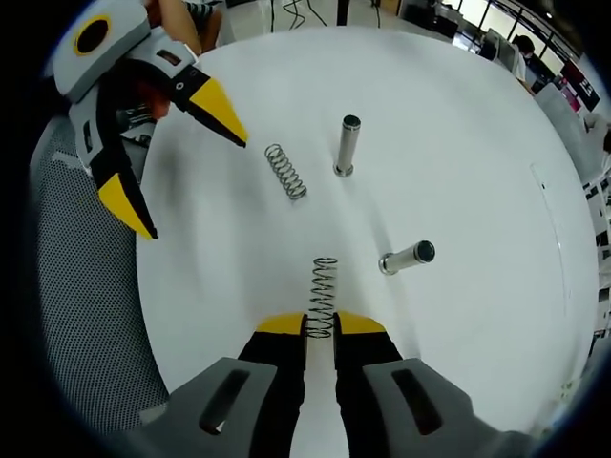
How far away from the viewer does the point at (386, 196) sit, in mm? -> 162
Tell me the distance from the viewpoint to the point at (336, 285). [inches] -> 5.6
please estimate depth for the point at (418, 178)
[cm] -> 16.7
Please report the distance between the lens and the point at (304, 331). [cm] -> 9.0
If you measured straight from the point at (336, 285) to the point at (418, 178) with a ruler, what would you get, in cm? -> 12.2
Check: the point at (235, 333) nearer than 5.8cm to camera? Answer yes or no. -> No.
